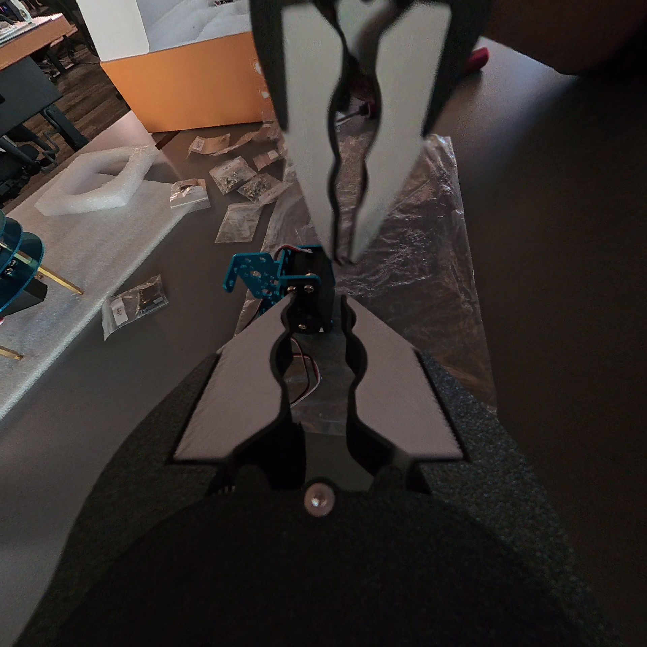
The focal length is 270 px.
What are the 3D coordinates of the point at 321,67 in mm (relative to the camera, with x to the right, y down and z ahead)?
(-1, -107, 113)

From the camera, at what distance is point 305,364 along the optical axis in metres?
0.185

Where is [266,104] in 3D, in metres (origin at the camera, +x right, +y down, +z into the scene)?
(-0.073, -0.282, 0.350)

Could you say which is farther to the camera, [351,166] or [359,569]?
[351,166]

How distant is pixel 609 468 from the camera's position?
133 millimetres

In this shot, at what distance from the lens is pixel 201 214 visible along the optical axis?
0.972ft

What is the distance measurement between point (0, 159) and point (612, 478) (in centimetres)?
224.0

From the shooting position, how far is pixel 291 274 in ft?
0.544

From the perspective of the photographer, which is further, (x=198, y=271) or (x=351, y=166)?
(x=351, y=166)

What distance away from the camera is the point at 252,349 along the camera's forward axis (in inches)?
3.75

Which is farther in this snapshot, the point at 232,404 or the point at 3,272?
the point at 3,272

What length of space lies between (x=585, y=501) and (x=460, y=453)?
0.409ft

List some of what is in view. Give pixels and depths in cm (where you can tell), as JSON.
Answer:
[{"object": "clear plastic bag", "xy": [420, 245]}, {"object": "black servo", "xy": [311, 280], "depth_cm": 15.2}, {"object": "blue metal bracket", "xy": [252, 276], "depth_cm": 18.8}, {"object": "white foam ring", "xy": [98, 182]}, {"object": "blue disc assembly", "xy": [17, 269], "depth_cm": 21.9}]

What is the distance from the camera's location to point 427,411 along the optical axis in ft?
0.242

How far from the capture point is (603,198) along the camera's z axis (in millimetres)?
210

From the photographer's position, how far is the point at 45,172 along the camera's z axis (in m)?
1.512

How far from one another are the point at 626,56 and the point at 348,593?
1.440 ft

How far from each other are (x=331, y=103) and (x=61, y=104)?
476.1cm
